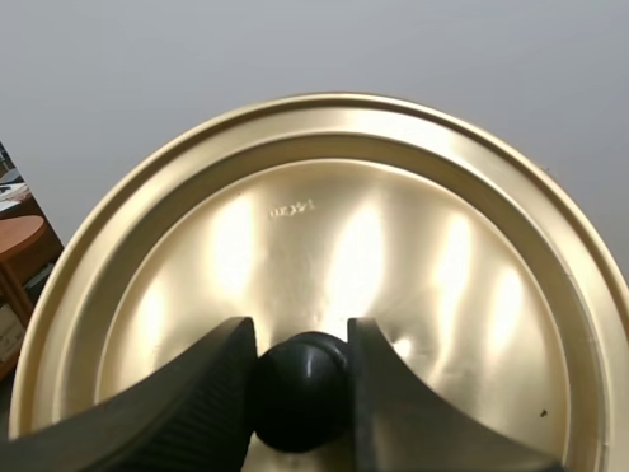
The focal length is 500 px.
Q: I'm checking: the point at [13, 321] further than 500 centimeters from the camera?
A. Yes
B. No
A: B. No
